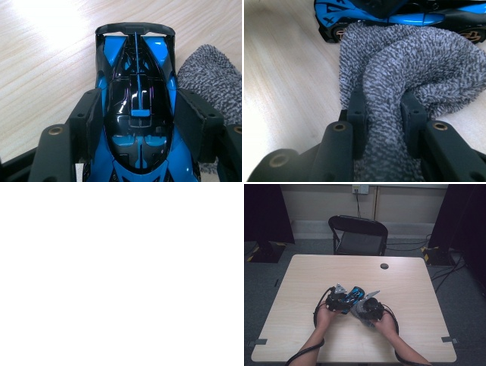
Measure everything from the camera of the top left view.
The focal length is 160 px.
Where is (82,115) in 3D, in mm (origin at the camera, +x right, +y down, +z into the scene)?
(-17, 11, 73)

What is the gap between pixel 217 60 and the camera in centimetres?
13.0

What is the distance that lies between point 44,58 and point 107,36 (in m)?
0.077

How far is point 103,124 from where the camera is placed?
0.304 ft

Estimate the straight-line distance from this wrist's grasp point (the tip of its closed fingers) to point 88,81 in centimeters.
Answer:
6.0

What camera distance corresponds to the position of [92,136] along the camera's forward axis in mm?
75

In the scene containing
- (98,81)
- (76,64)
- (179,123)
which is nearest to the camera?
(179,123)

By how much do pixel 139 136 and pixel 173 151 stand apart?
0.062 ft

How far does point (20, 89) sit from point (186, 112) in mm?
140

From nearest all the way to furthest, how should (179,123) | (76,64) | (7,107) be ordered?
(179,123) → (7,107) → (76,64)

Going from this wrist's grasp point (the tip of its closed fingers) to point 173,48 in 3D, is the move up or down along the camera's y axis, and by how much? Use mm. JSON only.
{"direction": "up", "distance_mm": 41}

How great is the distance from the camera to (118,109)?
91 millimetres

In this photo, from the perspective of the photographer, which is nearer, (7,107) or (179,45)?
(7,107)

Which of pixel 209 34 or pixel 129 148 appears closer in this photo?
pixel 129 148

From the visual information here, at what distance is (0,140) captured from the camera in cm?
12.4

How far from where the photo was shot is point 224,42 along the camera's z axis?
18.4 centimetres

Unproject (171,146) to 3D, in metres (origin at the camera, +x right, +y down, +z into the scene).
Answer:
(0.026, 0.029, 0.085)

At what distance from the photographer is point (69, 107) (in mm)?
139

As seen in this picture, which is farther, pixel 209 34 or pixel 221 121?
pixel 209 34

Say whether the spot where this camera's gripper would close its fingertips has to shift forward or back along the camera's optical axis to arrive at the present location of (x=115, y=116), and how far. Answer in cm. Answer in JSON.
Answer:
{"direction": "back", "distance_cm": 2.4}

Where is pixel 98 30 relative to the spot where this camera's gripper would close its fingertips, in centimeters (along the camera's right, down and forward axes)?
(-2.9, -5.6, 2.0)

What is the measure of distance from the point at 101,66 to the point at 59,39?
0.316 ft

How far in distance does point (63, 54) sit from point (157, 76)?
0.111 m

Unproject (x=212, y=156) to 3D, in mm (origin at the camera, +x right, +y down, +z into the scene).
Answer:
(40, 29, 71)

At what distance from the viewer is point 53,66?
0.530ft

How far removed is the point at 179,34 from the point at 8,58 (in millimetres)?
187

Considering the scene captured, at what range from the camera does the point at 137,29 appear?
0.433 ft
